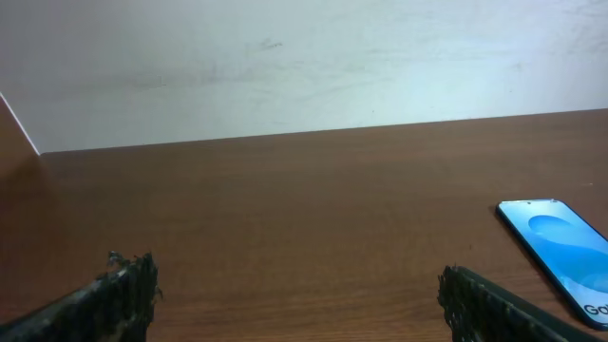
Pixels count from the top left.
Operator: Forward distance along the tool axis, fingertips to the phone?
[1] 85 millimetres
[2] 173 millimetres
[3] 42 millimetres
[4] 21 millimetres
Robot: [2]
